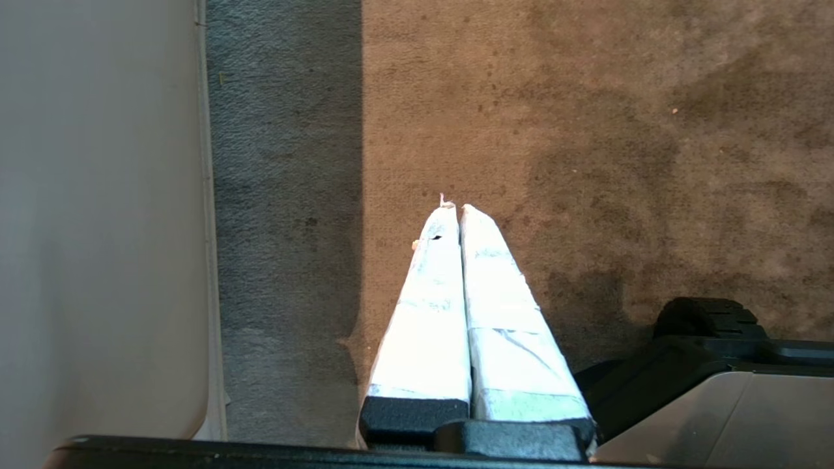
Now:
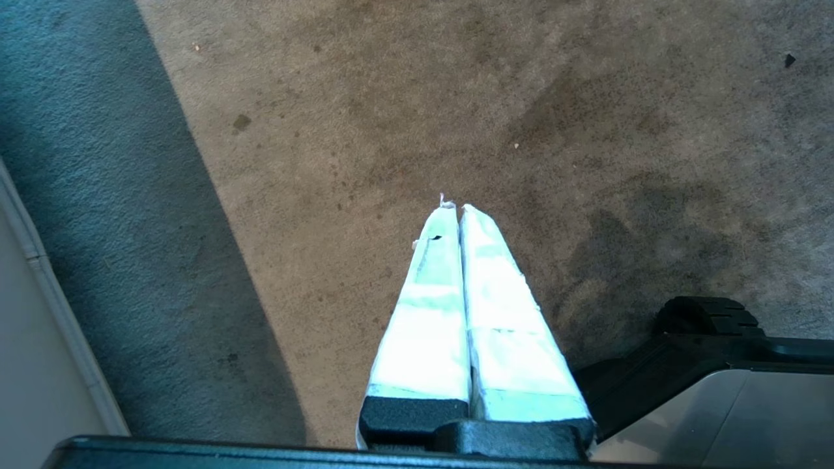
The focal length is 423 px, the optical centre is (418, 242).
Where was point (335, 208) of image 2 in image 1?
[475, 108]
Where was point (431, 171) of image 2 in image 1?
[583, 106]
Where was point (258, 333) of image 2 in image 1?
[348, 207]
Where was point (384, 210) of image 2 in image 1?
[523, 127]
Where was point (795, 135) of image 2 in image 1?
out of view
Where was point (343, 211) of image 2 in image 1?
[482, 114]
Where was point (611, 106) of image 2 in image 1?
[779, 105]
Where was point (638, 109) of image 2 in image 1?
[804, 118]
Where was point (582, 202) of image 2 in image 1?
[713, 190]
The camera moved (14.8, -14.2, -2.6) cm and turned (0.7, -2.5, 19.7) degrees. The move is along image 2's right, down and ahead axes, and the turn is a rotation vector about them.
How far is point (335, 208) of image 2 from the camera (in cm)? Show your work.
Same point in image 1: (475, 108)
Lens distortion: small
With the camera's turn undone = (475, 108) rotated by (-0.7, 2.5, -19.7) degrees = (445, 99)
Shift in x = 445 - 335 = 110 px
Pixels from centre = 445 - 418 = 27 px
Depth = (focal length * move right - pixels from centre * move ahead) / shift = (423 * 14.8 - 27 * (-2.6)) / 110 = (6260.4 - (-70.2)) / 110 = 6330.6 / 110 = 57.6 cm
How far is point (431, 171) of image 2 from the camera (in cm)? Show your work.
Same point in image 1: (583, 106)
Lens distortion: small
With the camera's turn undone = (583, 106) rotated by (-0.7, 2.5, -19.7) degrees = (548, 58)
Shift in x = 548 - 431 = 117 px
Pixels from centre = 548 - 418 = 130 px
Depth = (focal length * move right - pixels from centre * move ahead) / shift = (423 * 14.8 - 130 * (-2.6)) / 117 = (6260.4 - (-338)) / 117 = 6598.4 / 117 = 56.4 cm
